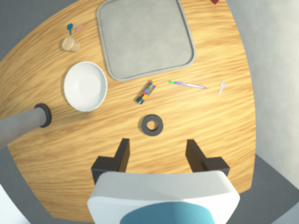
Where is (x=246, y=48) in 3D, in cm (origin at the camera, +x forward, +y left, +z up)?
(55.0, -50.5, 33.1)

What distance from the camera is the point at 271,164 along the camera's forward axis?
525 mm

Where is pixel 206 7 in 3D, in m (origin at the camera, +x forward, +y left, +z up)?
(0.326, -0.180, 0.329)

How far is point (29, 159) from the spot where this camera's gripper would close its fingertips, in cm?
68.5

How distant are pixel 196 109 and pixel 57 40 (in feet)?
1.66

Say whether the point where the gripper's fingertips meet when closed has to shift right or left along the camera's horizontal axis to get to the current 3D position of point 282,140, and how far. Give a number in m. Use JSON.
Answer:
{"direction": "right", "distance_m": 0.620}

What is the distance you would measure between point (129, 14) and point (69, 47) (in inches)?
7.80

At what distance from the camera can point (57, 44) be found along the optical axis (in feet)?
1.17

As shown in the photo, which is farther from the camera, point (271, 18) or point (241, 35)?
point (241, 35)

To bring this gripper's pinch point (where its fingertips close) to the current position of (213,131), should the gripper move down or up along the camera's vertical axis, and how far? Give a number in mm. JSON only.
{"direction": "down", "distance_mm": 24}

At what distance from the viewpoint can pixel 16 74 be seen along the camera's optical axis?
375 mm

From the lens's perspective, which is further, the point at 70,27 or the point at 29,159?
the point at 29,159

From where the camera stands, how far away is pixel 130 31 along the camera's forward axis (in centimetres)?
34.7

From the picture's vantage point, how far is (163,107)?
39.5 centimetres

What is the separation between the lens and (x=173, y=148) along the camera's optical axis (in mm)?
422

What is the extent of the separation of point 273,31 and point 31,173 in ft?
4.18

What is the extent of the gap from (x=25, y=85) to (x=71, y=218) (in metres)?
0.73

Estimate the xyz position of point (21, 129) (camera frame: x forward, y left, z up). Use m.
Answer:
(0.265, 0.350, -0.049)

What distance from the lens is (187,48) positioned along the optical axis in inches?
14.00

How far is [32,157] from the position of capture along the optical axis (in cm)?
45.2

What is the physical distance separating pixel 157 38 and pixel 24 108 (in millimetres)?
572

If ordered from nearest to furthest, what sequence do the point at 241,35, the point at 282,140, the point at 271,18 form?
the point at 271,18 → the point at 282,140 → the point at 241,35

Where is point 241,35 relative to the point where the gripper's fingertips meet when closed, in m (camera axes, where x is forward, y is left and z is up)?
(0.391, -0.476, 0.437)

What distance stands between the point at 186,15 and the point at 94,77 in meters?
0.33

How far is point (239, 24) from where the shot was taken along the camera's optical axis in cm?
51.3

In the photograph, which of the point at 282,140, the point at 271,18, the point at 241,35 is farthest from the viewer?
the point at 241,35
